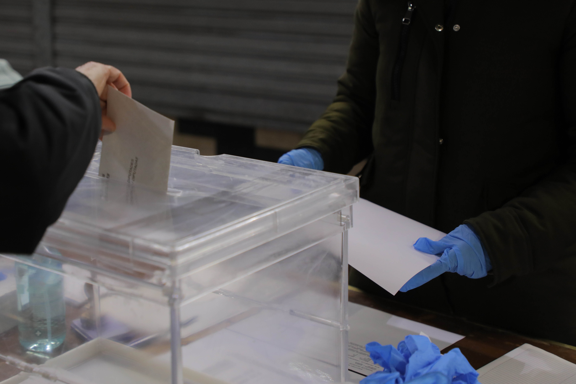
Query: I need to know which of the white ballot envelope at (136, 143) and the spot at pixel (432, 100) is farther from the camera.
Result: The spot at pixel (432, 100).
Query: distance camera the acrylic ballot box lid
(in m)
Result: About 1.17 meters.
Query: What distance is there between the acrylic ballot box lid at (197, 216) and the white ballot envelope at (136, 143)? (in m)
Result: About 0.18 meters.
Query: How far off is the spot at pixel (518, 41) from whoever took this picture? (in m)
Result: About 1.72 meters.
